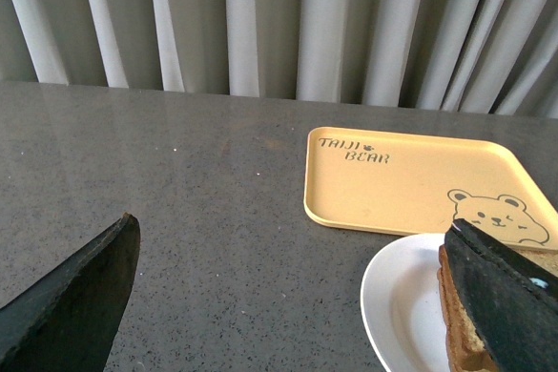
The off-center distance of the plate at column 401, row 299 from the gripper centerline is 0.126 metres right.
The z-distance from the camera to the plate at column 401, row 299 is 0.350 metres.
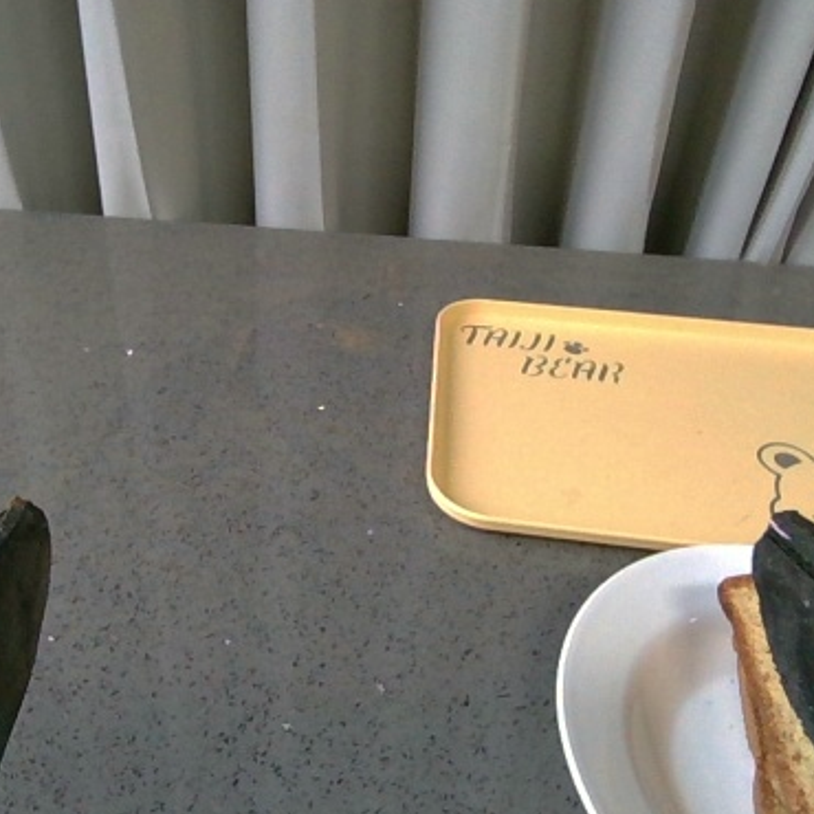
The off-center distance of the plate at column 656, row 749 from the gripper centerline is 0.123 metres right.
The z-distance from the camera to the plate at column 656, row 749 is 0.337 metres.
